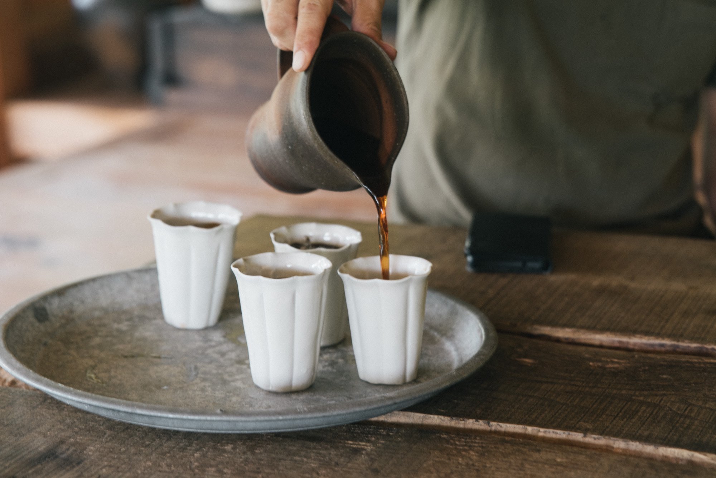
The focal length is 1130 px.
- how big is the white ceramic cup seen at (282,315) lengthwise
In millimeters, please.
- 83 mm
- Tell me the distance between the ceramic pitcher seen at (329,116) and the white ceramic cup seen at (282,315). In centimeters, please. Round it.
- 17 cm
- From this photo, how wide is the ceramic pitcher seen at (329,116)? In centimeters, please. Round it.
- 10 cm
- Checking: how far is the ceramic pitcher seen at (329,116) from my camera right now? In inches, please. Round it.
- 31 in
